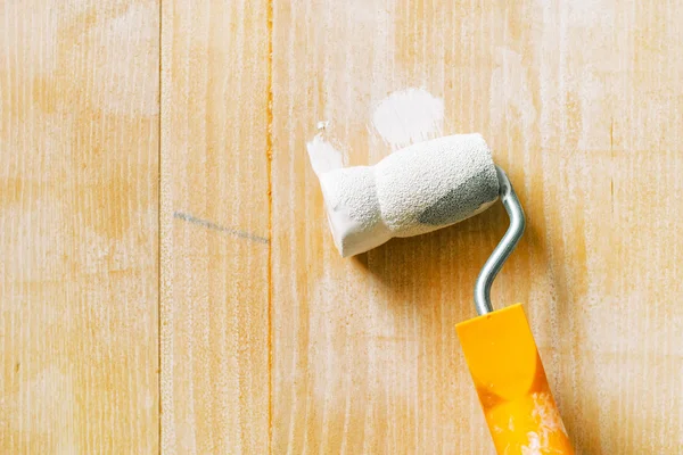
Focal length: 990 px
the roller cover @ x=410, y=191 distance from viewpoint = 14.5 in
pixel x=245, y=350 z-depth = 15.8 in
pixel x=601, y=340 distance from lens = 15.6 in
